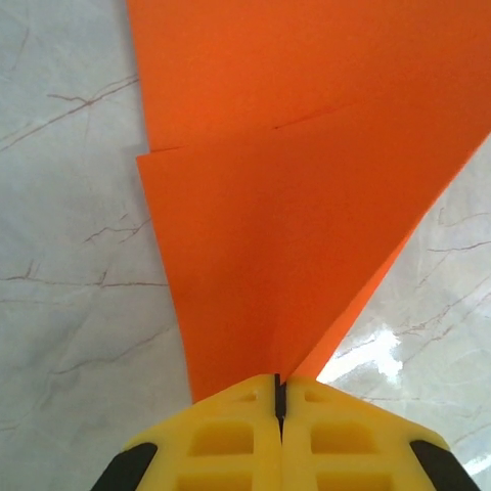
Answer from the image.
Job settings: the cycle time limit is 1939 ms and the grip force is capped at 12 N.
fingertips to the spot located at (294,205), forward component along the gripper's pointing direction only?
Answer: about 26 mm
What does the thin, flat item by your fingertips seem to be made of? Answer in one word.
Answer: Paper
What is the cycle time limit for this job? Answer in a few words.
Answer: 1939 ms
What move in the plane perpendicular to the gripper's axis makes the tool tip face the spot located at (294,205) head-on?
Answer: right: 3 mm, then up: 38 mm
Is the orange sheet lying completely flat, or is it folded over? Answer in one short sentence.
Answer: The orange sheet is folded over on itself.
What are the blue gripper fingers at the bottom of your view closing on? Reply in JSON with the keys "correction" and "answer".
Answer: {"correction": "The gripper fingers are yellow, not blue.", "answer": "the edge of an orange sheet"}
